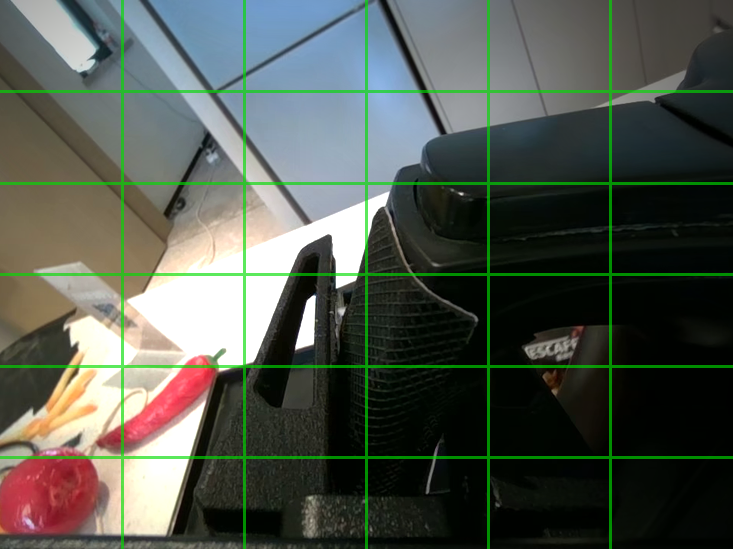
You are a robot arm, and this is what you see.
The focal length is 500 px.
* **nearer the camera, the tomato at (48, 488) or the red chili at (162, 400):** The tomato
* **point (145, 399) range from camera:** 53.4 cm
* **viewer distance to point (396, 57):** 158.6 cm
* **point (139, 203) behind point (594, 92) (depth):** 125.2 cm
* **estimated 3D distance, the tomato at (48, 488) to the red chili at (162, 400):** 11.9 cm
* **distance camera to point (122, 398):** 56.2 cm
